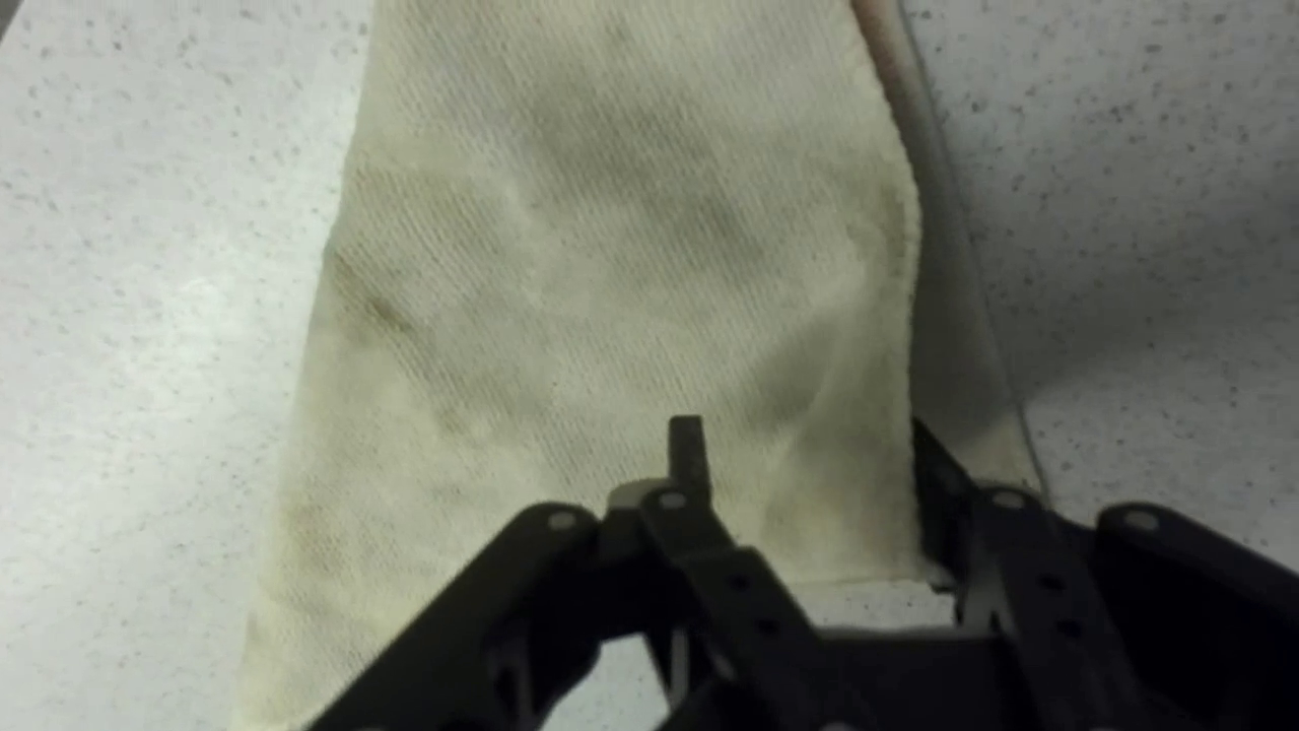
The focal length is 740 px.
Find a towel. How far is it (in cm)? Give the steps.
Position in the image: (624, 247)
Edge pixels: (303, 365), (907, 365)
Size in the image = 907 - 303 = 604 px
Physical size ~ 15.9 cm
Depth = focal length * physical size / size in the image = 740 * 15.9 / 604 = 19.5 cm
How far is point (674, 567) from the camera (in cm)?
10.1
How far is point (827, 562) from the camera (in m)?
0.18
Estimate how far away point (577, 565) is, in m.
0.12
